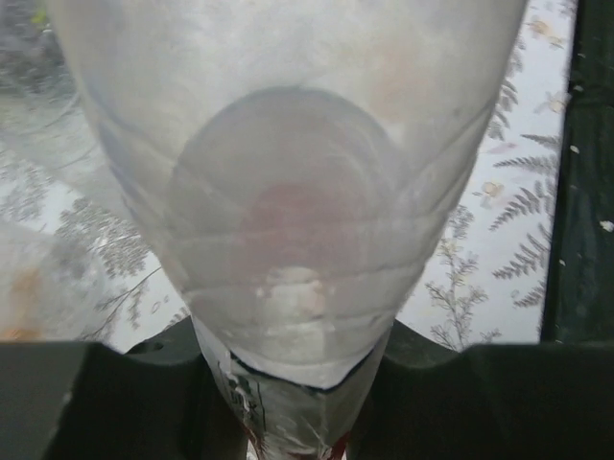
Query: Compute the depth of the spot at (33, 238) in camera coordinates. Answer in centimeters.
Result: roughly 29.1 cm
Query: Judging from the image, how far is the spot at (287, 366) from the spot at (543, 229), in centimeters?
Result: roughly 22.5 cm
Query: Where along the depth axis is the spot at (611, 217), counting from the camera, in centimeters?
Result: roughly 22.6 cm
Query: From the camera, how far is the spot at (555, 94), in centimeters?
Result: roughly 24.8 cm
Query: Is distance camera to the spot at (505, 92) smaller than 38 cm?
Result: yep
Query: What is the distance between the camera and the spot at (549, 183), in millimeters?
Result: roughly 234 mm
